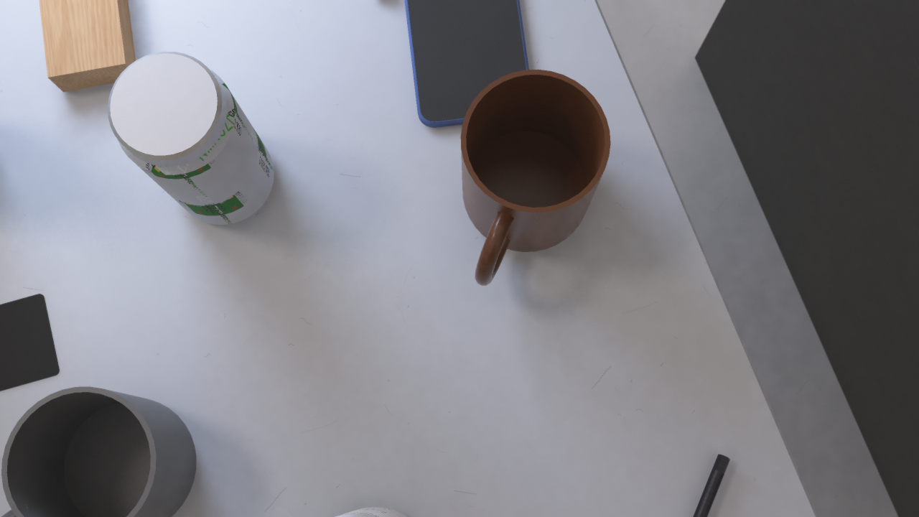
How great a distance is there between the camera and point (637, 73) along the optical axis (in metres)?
1.58

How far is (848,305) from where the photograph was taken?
135.7 cm

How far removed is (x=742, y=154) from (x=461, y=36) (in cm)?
94.8

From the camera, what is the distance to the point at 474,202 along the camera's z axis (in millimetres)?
615

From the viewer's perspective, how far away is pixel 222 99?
0.55 meters

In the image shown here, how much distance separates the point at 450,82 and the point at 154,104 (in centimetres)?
21.0

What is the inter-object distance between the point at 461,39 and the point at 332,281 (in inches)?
7.08

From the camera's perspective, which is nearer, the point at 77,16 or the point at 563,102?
the point at 563,102

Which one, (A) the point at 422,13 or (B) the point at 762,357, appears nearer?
(A) the point at 422,13

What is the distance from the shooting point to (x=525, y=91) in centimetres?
60.7

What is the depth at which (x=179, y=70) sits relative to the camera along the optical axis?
0.55 meters

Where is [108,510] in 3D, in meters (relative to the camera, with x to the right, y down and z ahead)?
(-0.213, 0.153, 0.634)

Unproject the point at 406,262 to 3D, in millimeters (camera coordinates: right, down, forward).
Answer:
(-34, 3, 666)

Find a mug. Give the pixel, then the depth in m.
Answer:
(530, 162), 0.674 m

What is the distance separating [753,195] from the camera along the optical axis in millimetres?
1544

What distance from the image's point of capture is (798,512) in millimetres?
632

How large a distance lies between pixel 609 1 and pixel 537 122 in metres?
1.01

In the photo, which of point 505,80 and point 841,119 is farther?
point 841,119
